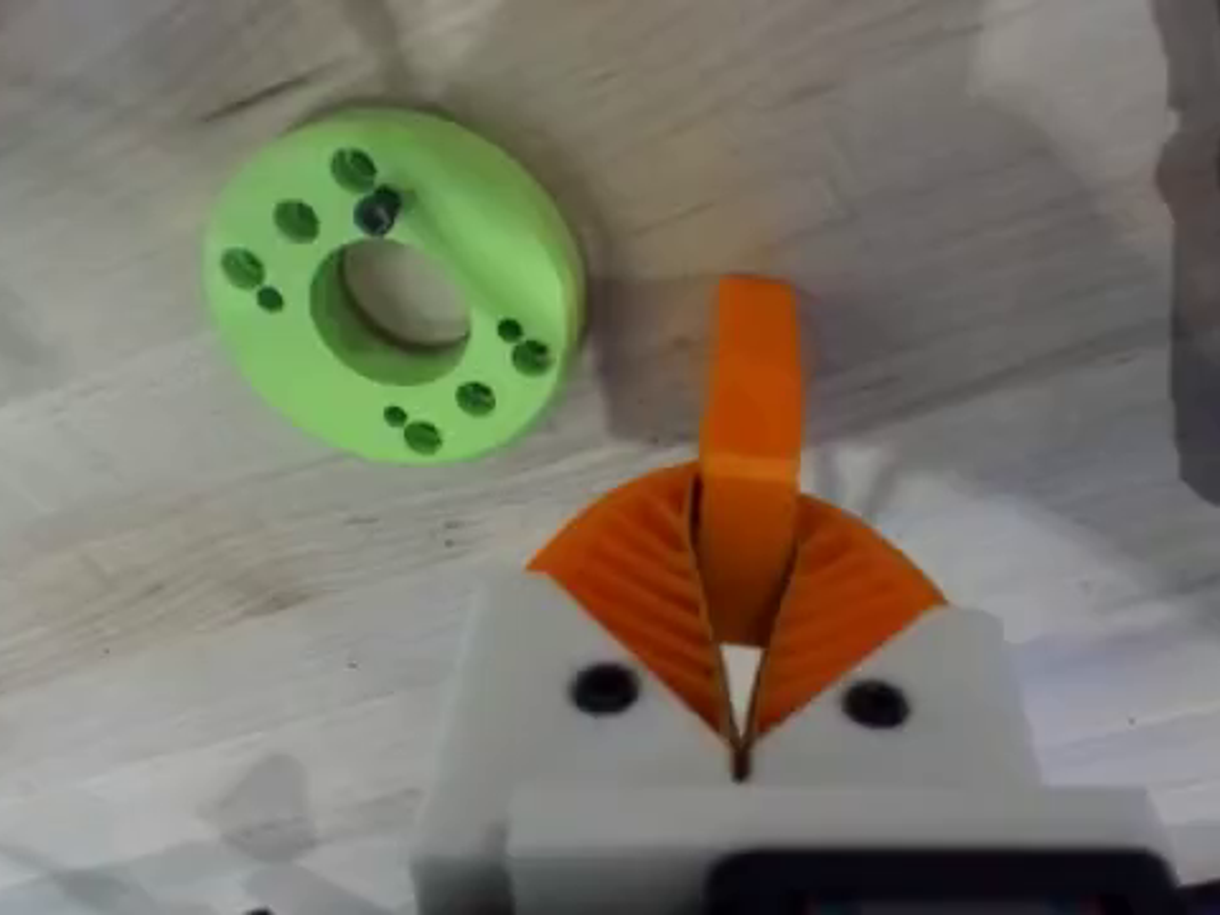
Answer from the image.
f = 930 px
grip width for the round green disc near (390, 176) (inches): 3.3
